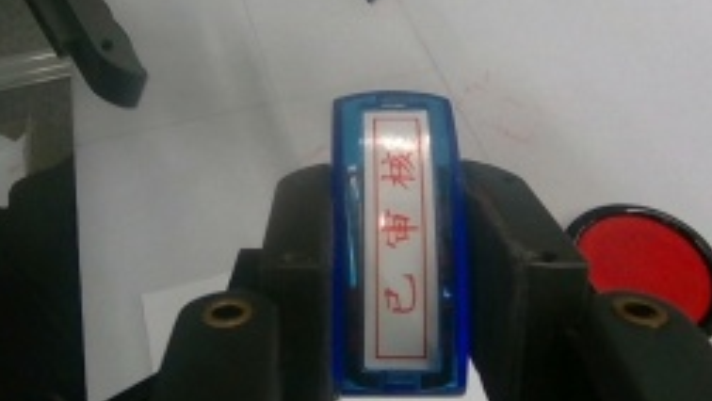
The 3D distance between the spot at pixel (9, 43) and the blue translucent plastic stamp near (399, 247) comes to 146 cm.
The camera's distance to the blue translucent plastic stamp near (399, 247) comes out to 9 cm.
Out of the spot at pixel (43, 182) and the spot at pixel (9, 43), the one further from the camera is the spot at pixel (9, 43).
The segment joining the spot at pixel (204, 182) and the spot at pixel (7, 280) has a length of 13 cm.
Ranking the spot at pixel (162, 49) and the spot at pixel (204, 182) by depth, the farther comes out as the spot at pixel (162, 49).
